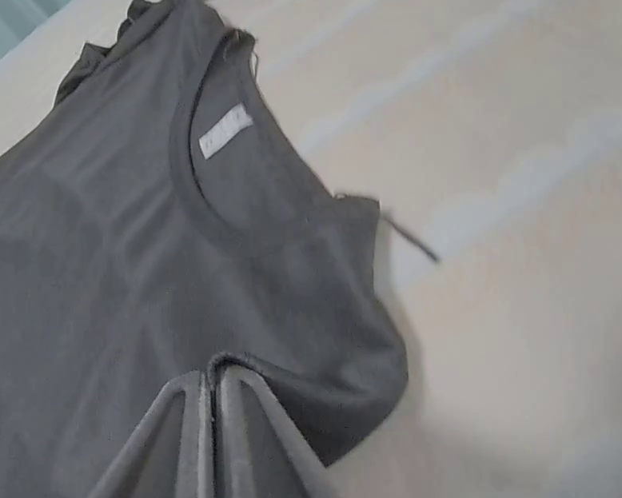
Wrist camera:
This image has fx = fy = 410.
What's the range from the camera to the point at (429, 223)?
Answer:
13.6 cm
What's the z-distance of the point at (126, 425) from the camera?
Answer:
13.3 cm
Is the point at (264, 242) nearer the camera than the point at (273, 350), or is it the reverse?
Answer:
The point at (273, 350)
